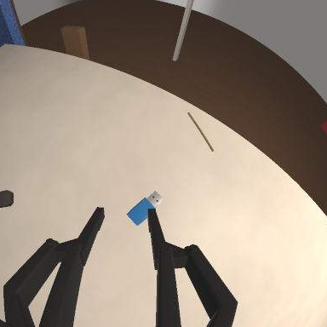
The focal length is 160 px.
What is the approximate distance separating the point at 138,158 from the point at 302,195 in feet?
0.94

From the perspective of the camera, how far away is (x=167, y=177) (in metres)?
0.17

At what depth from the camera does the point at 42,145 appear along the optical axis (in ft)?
0.50

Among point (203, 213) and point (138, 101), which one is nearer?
point (203, 213)

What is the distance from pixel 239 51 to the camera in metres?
1.84

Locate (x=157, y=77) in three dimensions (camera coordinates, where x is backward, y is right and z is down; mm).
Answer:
(-1162, -38, -703)

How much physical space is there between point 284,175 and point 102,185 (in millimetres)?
267

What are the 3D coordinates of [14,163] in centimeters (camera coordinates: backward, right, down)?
(-13.4, -18.2, -0.1)

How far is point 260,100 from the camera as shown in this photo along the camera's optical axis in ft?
4.50

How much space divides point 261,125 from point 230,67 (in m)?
0.82

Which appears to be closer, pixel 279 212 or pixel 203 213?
pixel 203 213

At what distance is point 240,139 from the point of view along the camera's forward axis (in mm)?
210

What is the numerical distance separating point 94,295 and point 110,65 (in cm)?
148.2

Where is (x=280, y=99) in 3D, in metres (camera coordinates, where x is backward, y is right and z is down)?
(-1.530, 1.510, -0.801)

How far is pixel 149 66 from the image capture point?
3.972 feet

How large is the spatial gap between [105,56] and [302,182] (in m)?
2.18

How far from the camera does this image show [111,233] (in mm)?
135

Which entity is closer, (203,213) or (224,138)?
(203,213)

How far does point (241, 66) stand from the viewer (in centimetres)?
158.8

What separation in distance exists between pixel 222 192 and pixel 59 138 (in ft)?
0.67

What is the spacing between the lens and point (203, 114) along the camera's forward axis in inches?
8.36
